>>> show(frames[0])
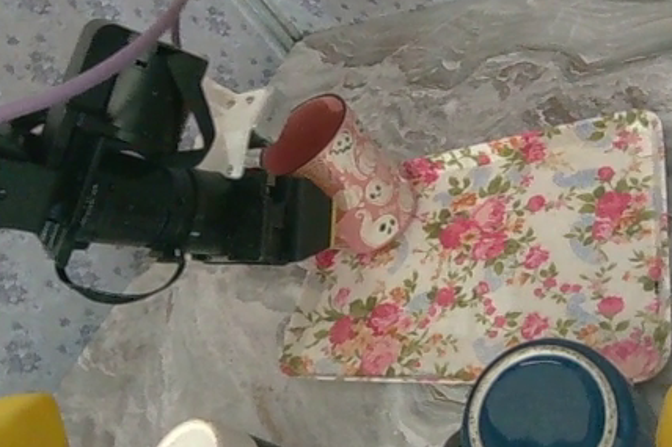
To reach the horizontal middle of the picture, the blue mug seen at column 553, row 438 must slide left.
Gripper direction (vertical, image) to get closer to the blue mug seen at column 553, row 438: down.
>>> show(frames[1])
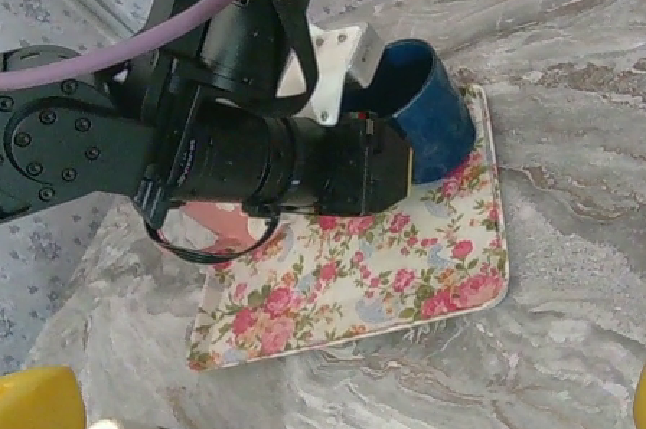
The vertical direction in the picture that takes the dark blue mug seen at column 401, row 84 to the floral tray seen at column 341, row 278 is down.
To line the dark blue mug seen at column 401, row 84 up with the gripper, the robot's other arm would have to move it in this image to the left.
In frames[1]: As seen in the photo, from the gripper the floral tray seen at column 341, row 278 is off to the left.
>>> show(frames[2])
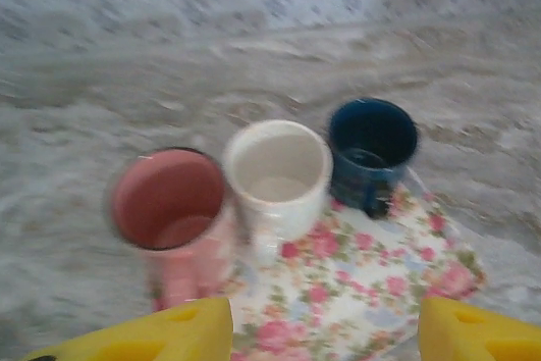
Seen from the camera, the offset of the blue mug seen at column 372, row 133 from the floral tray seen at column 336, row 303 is 4.0cm right, 16.4cm up and 5.2cm forward.
